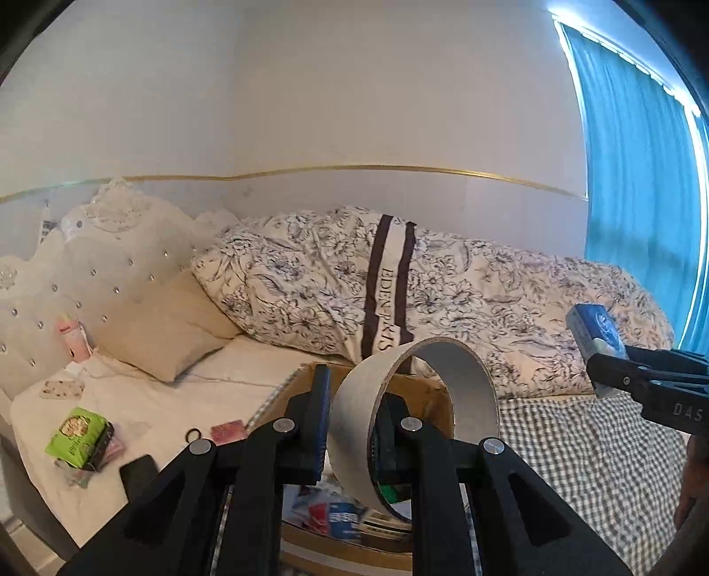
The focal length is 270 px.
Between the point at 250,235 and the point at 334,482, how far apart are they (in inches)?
29.60

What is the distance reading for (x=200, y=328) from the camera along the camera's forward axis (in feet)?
2.257

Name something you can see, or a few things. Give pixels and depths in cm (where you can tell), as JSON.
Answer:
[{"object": "hair tie", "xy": [194, 434]}, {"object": "dark phone-like slab", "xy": [140, 479]}, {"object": "green packet", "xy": [78, 437]}, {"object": "pink card", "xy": [228, 430], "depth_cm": 42.7}, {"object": "flowered quilt", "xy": [465, 293], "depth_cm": 76.2}, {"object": "tape ring", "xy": [354, 421]}]

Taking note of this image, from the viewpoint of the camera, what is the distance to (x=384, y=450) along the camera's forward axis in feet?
0.237

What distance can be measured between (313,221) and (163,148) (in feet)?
2.875

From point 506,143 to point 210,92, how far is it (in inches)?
64.01

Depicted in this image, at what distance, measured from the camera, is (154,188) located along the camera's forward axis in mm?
931

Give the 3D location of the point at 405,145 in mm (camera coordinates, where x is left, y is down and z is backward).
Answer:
(-295, -760, -1131)

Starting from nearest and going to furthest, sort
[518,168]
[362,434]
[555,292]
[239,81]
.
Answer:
[362,434], [555,292], [518,168], [239,81]

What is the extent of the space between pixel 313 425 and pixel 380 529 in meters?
0.289

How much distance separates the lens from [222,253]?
763mm

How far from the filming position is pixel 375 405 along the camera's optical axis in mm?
84

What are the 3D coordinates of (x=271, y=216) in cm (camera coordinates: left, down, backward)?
(26.7, -32.4, -95.8)

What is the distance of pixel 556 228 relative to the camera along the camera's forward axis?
39.68 inches

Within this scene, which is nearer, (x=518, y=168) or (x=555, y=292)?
(x=555, y=292)

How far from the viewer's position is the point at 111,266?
712mm

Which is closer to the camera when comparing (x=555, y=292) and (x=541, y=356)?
(x=541, y=356)

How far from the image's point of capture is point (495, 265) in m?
0.775
